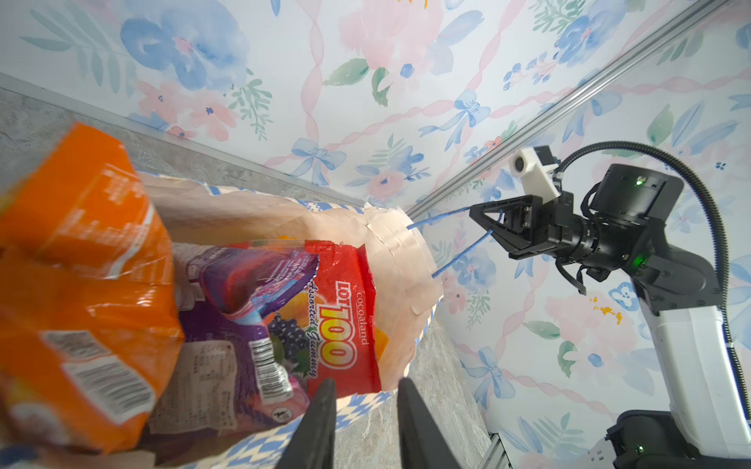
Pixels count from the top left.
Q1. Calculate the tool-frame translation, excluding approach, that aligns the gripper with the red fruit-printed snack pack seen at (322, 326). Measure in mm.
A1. left by 33 mm / down by 43 mm

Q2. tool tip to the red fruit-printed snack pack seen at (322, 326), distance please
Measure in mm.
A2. 90 mm

